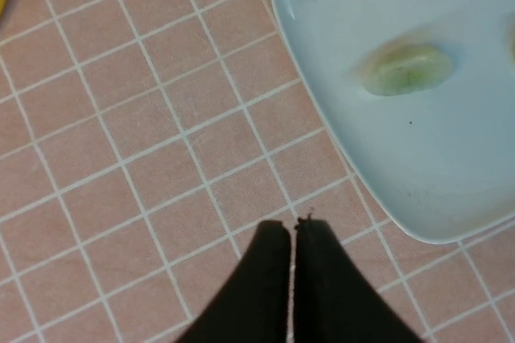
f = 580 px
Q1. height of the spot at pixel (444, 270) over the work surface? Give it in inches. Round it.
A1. ~0in

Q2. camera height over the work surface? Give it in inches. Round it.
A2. ~16in

